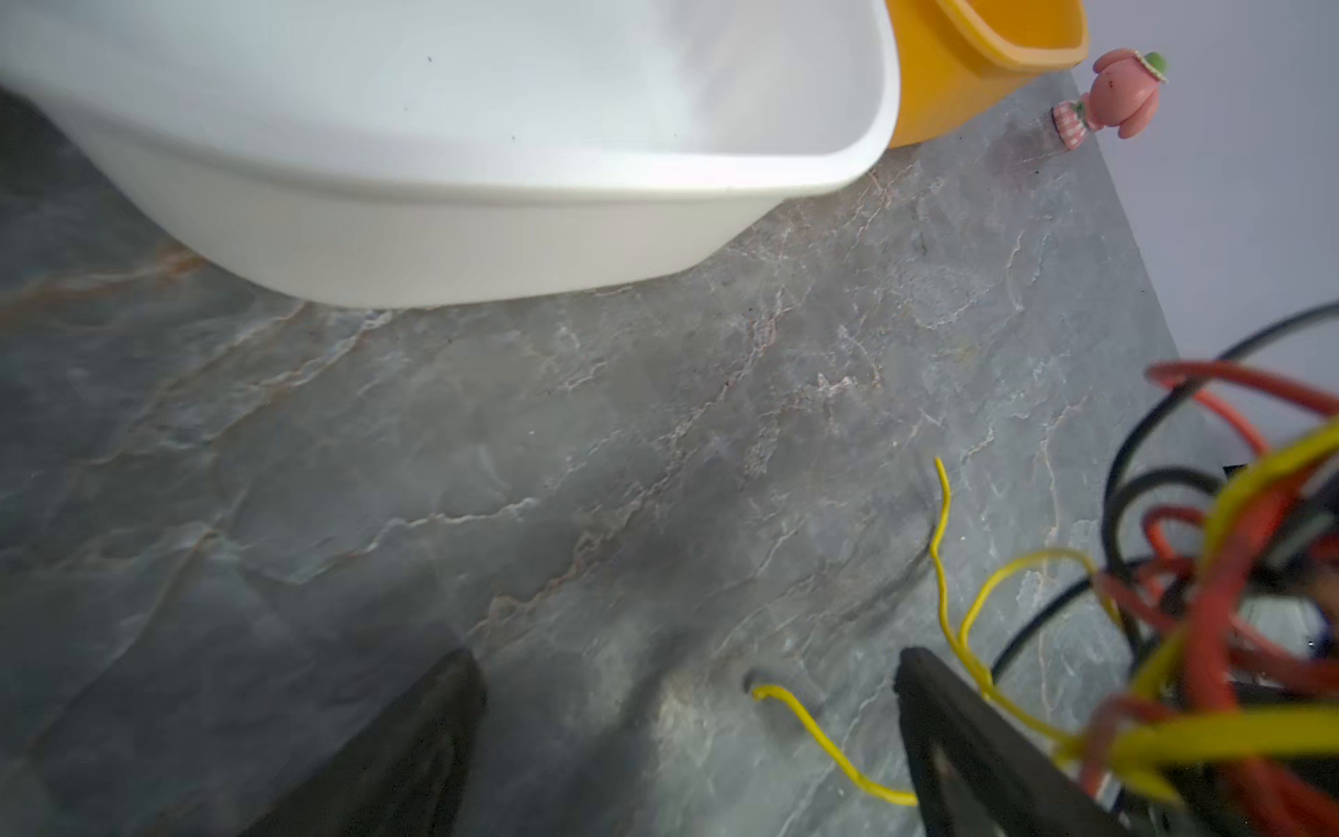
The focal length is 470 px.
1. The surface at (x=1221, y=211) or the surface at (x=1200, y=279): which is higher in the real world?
surface at (x=1221, y=211)
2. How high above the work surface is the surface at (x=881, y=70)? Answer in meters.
0.065
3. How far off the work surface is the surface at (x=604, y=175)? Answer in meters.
0.066
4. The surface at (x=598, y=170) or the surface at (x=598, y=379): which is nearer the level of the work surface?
surface at (x=598, y=379)
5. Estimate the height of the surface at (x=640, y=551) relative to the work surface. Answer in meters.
0.000
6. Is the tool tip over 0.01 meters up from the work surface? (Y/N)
Y
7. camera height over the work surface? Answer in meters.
0.117
